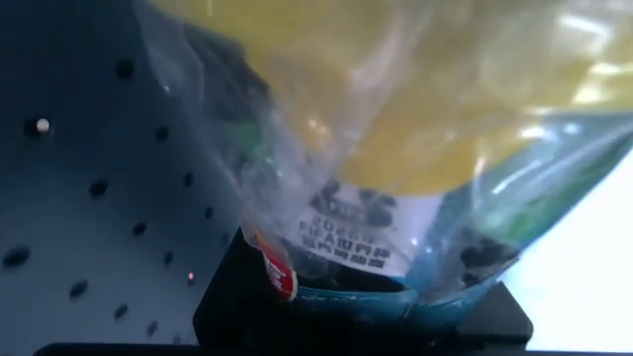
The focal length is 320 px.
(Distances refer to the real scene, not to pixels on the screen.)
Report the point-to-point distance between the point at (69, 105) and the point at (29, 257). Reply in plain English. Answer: About 1.6 inches apart.
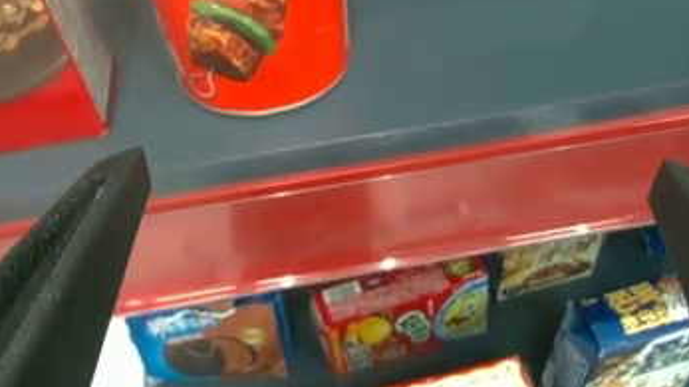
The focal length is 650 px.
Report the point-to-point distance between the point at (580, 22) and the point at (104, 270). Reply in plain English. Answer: About 8.4 inches apart.
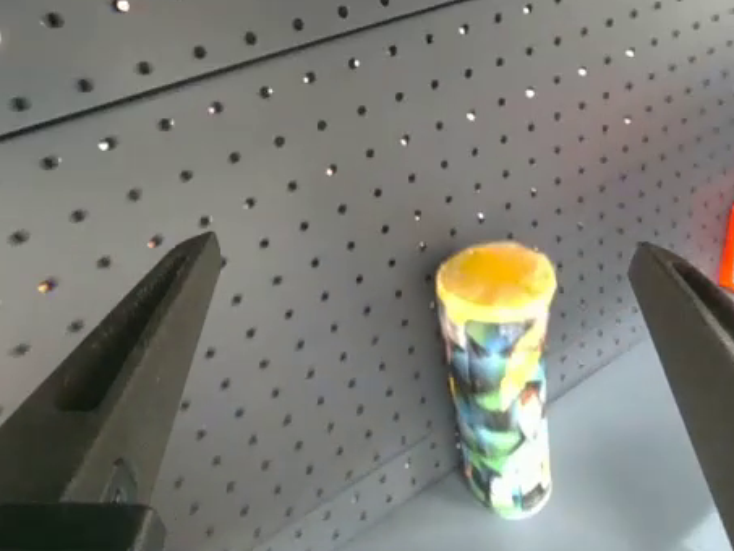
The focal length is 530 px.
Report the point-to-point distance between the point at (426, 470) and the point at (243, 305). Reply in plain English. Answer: About 9.1 inches apart.
